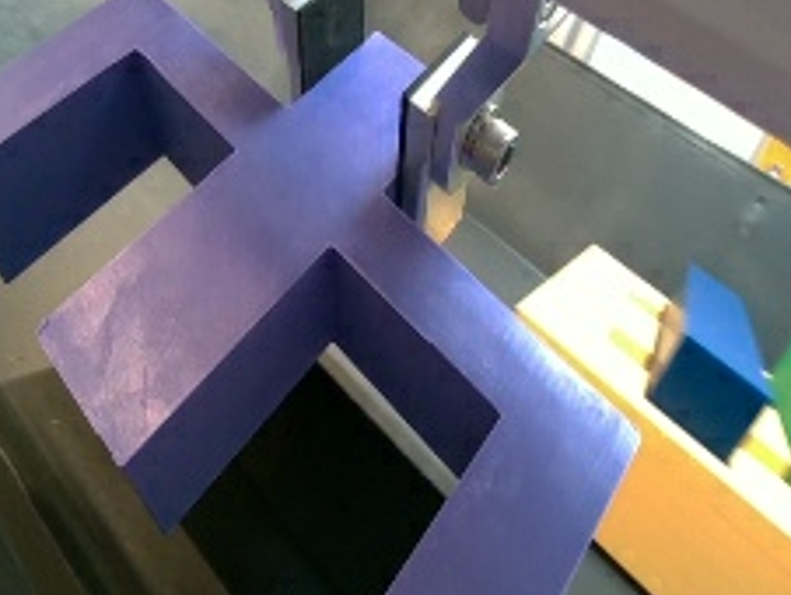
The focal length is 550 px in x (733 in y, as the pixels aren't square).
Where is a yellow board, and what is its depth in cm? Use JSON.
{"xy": [715, 544], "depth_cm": 21.8}
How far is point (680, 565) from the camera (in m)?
0.225
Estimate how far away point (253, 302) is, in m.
0.106
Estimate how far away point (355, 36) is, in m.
0.144
